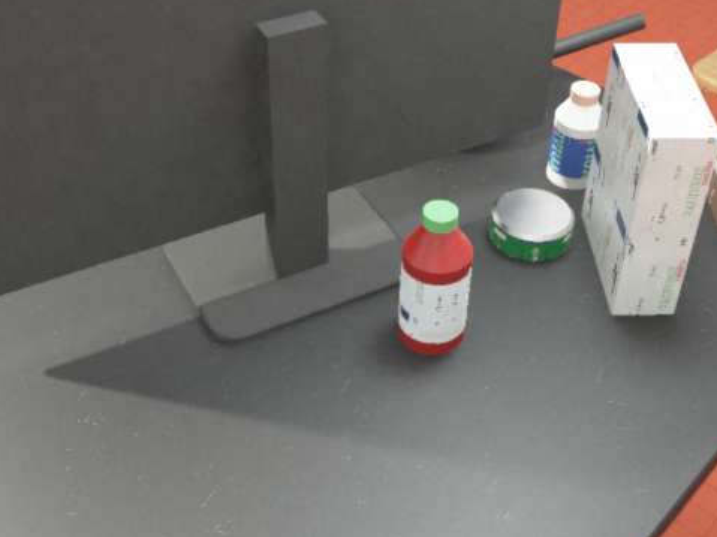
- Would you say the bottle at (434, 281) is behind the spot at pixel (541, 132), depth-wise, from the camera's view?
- no
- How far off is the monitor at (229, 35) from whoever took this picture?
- about 89.7 cm
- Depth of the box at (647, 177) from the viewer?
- about 93.6 cm
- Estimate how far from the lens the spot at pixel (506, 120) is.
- about 112.4 cm
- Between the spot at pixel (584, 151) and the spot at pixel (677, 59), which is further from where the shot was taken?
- the spot at pixel (584, 151)
